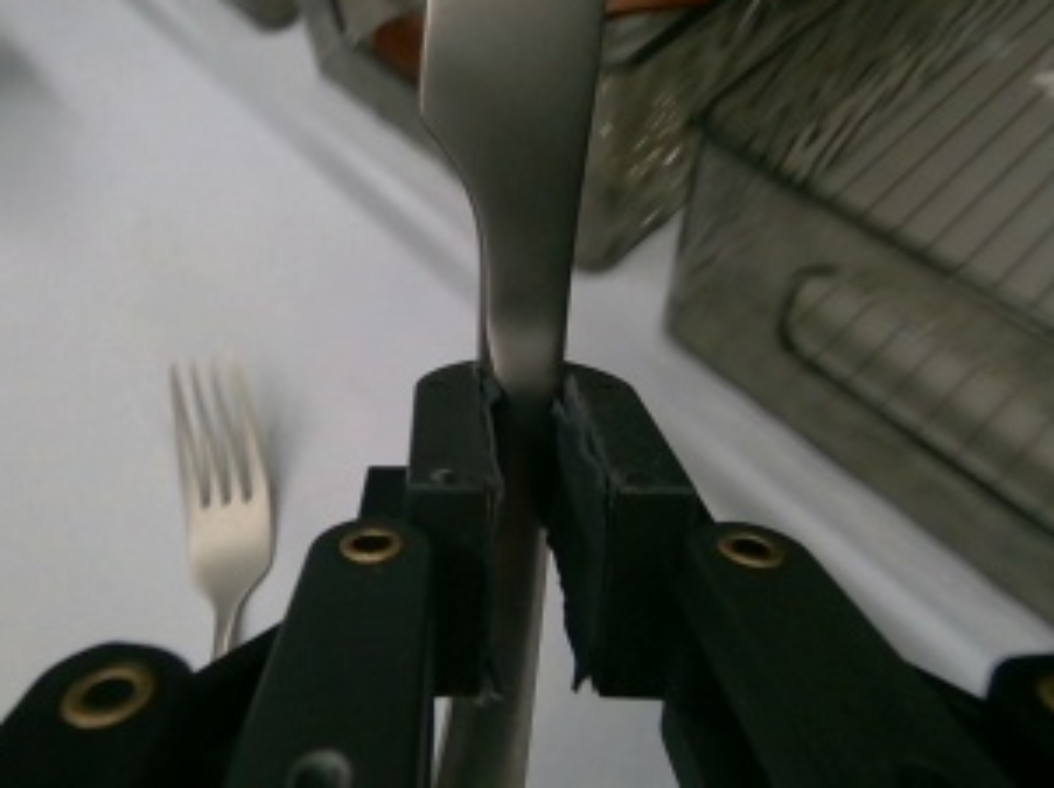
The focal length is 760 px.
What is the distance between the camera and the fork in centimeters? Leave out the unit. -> 21.5
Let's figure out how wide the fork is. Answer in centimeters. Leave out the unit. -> 2.4
